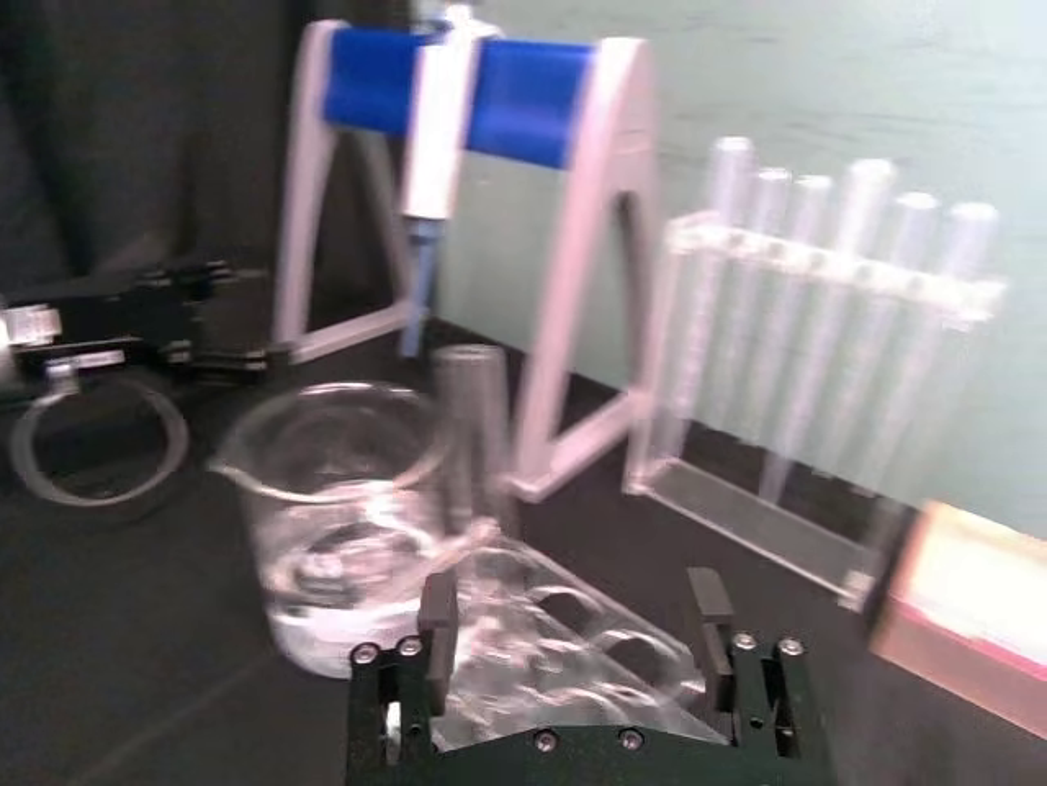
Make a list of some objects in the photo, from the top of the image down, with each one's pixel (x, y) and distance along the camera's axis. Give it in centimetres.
1. white pipette: [447, 66], 39.2 cm
2. blue white pipette stand: [581, 112], 36.0 cm
3. clear test tube: [728, 179], 34.5 cm
4. clear test tube: [869, 180], 29.7 cm
5. clear test tube: [915, 212], 28.9 cm
6. clear test tube: [972, 226], 28.2 cm
7. clear test tube rack: [666, 293], 38.0 cm
8. glass beaker: [332, 585], 27.7 cm
9. cardboard box: [966, 608], 31.2 cm

